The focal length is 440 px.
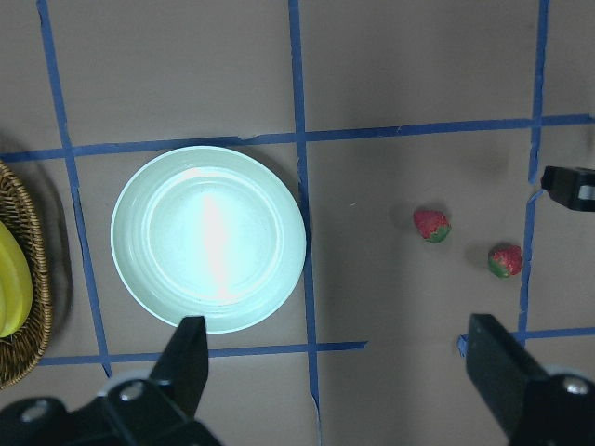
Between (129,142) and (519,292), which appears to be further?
(519,292)

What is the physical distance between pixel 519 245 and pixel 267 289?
0.276 m

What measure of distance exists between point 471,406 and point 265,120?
408mm

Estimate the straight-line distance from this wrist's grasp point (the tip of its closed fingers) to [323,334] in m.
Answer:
0.346

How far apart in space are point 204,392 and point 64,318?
0.180 meters

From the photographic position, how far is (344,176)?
452mm

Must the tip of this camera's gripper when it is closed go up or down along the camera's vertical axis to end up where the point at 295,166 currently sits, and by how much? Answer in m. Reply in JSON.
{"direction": "up", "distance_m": 0.095}

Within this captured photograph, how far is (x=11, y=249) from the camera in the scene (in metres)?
0.430

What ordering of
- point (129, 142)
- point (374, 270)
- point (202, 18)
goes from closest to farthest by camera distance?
point (202, 18) < point (129, 142) < point (374, 270)

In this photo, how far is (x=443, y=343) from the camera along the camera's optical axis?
19.56 inches

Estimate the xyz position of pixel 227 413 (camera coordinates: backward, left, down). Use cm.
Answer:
(-51.7, 9.2, 22.9)

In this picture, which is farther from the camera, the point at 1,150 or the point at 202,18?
the point at 1,150

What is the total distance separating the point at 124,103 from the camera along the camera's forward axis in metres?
0.433

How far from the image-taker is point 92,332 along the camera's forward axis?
1.611ft

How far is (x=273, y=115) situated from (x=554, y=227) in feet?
1.053

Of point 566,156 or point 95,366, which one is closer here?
point 566,156

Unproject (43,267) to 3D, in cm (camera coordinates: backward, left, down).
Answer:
(-43.2, 26.1, 4.6)

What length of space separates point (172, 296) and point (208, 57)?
251mm

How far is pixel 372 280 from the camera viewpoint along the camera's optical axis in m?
0.478

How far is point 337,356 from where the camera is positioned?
1.639ft

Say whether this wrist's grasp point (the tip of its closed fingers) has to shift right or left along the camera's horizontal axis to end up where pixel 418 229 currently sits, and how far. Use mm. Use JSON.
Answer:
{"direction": "right", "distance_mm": 106}

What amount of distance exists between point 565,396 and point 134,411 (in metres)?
0.095

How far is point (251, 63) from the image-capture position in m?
0.426

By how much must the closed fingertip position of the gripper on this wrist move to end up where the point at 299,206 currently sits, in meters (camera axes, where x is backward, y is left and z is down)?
(-0.300, 0.017, -0.054)

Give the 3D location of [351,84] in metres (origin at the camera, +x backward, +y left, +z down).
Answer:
(-0.431, -0.046, -0.136)

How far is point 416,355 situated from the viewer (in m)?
0.500

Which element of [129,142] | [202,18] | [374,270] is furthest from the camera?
[374,270]
